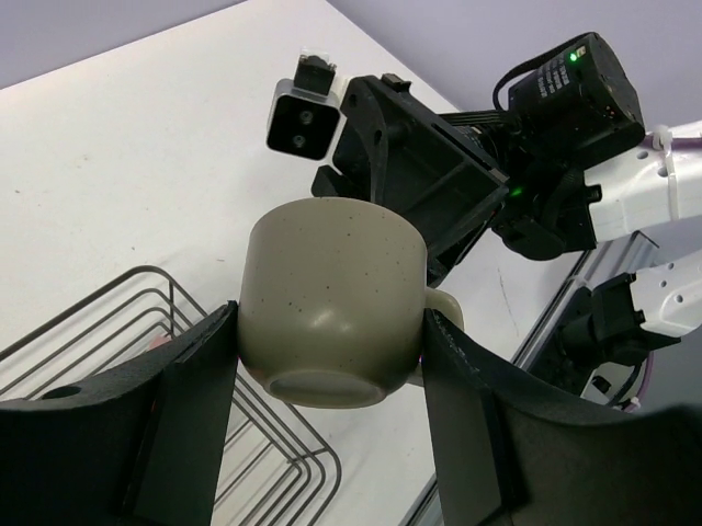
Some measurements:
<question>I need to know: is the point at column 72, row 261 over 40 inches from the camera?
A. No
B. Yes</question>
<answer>A. No</answer>
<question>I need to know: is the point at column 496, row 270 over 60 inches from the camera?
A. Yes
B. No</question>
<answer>B. No</answer>
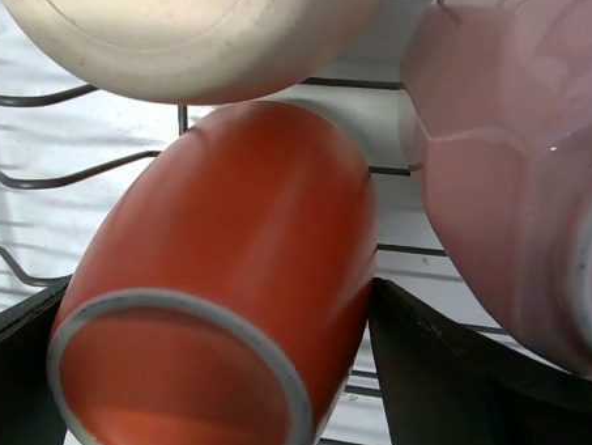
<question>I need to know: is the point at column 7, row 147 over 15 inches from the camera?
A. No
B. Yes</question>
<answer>A. No</answer>
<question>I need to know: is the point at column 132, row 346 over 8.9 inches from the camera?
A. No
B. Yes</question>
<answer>A. No</answer>
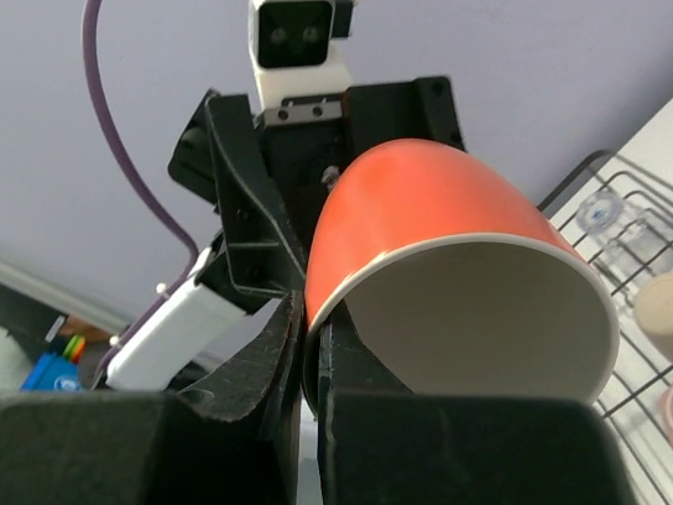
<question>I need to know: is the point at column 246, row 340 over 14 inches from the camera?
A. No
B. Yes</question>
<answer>B. Yes</answer>
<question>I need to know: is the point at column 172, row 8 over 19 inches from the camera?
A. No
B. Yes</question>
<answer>B. Yes</answer>
